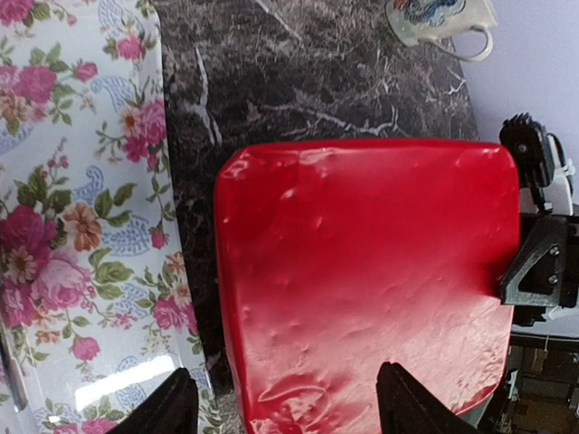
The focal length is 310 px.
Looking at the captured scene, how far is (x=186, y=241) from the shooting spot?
0.592ft

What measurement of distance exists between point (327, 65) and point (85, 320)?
10.89 inches

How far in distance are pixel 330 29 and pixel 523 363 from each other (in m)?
4.84

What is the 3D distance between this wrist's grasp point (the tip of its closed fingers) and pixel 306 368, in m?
0.05

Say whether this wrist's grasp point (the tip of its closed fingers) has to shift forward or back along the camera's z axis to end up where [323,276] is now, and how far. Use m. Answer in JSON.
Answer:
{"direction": "forward", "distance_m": 0.042}

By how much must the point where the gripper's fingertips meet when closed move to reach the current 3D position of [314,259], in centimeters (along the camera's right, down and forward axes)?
(1.2, -3.6, 4.0)

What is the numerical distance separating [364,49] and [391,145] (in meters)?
0.23

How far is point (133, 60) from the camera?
155mm

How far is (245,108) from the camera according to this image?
209 millimetres

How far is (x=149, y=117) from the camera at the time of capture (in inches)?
6.14

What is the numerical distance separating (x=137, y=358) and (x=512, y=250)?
23.8 centimetres

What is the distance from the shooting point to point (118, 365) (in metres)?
0.15

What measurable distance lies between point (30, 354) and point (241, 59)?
0.765 ft

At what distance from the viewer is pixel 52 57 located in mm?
124

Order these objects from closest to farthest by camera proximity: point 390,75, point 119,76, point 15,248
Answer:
point 15,248 < point 119,76 < point 390,75

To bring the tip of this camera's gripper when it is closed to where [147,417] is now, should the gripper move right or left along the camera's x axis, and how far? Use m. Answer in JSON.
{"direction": "left", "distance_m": 0.035}

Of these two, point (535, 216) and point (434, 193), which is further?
point (535, 216)

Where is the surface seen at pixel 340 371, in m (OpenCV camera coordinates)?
(0.029, 0.075, 0.138)

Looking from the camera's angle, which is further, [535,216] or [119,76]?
[535,216]

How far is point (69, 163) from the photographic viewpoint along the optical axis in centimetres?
13.4

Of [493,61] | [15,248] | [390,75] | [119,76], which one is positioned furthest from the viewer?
[493,61]

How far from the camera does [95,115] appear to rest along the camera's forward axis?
0.470 ft

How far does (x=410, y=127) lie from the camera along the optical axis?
35.7 centimetres

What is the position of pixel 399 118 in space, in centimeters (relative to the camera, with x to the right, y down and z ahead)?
(14.1, -11.9, 34.2)

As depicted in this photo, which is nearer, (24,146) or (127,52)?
(24,146)

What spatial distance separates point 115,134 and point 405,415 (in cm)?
17.8

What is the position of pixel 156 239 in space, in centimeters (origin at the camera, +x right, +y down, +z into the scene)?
(-7.0, 1.2, 16.4)
